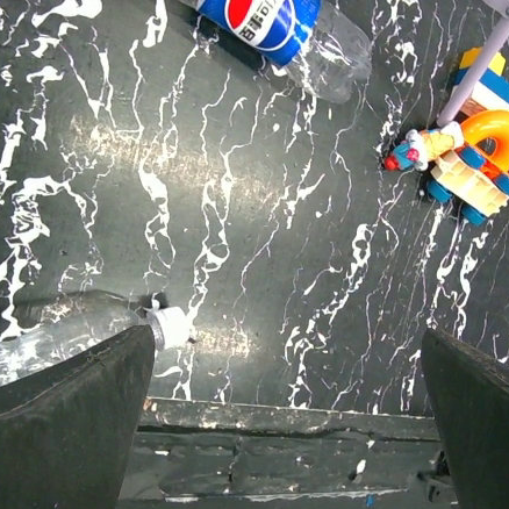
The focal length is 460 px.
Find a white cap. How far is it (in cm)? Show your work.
Position in the image: (173, 330)
Edge pixels: (165, 307), (176, 345)
Apparent size = sqrt((176 - 165)^2 + (345 - 307)^2) = 40 px
Real size ≈ 3.1 cm
Depth = focal length * real size / apparent size = 460 * 3.1 / 40 = 35.6 cm
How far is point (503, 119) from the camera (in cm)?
47.7
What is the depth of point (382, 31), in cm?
44.4
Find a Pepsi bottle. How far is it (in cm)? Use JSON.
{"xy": [307, 37], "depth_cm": 35.0}
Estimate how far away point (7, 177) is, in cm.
31.5
